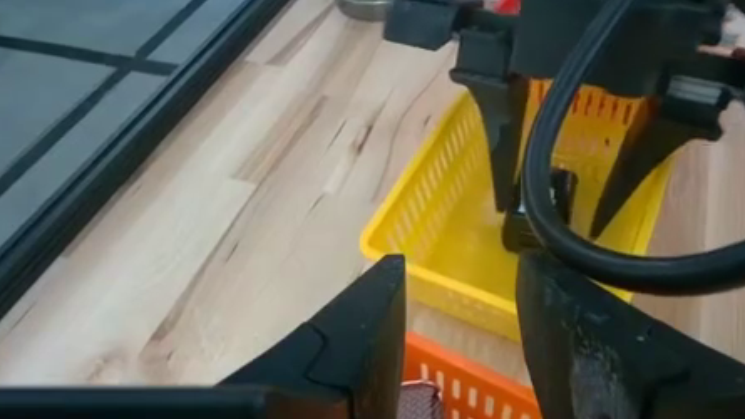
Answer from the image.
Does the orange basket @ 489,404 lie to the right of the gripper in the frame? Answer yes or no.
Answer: yes
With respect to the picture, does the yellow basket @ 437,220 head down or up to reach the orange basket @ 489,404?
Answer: down
